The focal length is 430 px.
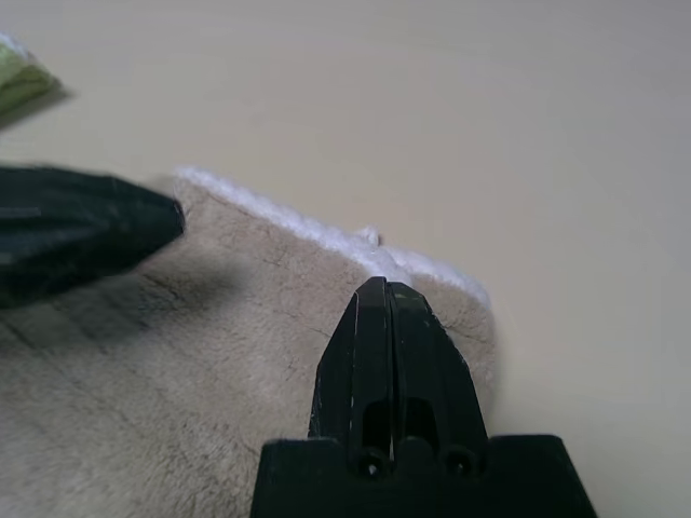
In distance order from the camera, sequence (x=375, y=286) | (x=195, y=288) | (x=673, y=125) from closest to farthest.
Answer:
1. (x=375, y=286)
2. (x=195, y=288)
3. (x=673, y=125)

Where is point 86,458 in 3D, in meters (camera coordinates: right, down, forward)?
(-0.079, 0.061, 0.133)

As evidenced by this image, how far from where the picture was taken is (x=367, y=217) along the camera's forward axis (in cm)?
18.5

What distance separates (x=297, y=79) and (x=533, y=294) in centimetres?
19.9

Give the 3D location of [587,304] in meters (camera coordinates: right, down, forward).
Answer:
(0.092, 0.015, 0.154)

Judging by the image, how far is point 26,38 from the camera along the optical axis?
0.326 meters

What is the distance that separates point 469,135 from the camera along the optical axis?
0.226m

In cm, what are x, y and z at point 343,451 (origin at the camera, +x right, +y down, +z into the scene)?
(0.1, 2.9, 6.6)

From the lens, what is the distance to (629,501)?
0.114m

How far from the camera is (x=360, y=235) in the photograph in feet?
0.578

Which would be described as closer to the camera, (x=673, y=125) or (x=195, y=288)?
(x=195, y=288)

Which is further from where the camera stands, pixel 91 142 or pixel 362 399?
pixel 91 142

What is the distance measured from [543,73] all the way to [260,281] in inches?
9.15

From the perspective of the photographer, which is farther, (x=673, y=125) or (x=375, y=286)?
(x=673, y=125)

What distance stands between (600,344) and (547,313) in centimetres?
1.9

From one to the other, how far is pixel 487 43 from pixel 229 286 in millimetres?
261

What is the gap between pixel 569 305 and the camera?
154 mm

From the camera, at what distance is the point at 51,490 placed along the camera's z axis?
12.7 centimetres

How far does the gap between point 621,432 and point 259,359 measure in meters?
0.115

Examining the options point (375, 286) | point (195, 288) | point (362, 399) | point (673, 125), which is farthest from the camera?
point (673, 125)

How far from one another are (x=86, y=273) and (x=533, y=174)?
7.57 inches

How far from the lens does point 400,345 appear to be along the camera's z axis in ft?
0.310

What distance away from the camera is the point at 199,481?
5.05 inches
